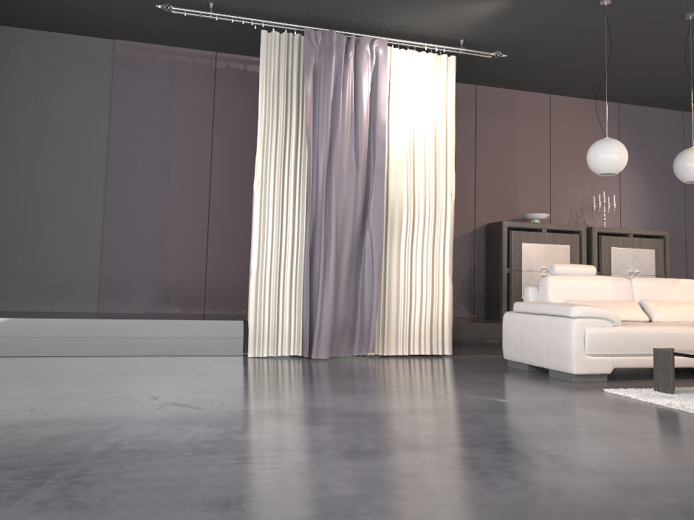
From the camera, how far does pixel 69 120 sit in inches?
246

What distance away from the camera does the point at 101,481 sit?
2.07m

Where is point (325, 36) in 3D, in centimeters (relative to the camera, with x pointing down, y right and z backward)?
(-196, -18, -565)

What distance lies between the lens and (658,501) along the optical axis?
2041 mm

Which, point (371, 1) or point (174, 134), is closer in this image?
point (371, 1)

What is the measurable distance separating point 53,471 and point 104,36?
5255 mm

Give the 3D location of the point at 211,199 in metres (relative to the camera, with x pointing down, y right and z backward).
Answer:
(-0.62, -1.38, -6.62)

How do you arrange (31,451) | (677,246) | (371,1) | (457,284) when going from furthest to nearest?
(677,246) > (457,284) > (371,1) > (31,451)

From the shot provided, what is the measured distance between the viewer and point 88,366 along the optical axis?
15.5 ft

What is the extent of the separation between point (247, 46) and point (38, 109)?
2100 mm

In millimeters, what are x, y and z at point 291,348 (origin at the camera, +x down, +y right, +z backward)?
(756, -478, -5645)

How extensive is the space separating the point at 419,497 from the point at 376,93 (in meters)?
4.38

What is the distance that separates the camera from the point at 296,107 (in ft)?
18.7

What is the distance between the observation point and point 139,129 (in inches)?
253

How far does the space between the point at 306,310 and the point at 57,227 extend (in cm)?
260

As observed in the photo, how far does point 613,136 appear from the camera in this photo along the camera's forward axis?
810 cm

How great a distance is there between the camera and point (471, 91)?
7.53m

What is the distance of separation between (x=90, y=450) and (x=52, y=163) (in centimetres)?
451

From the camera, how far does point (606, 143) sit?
200 inches

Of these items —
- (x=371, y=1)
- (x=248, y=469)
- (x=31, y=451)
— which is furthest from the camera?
(x=371, y=1)

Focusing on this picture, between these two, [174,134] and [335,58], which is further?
[174,134]

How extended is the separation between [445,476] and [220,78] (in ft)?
17.7

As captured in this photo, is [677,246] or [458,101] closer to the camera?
[458,101]
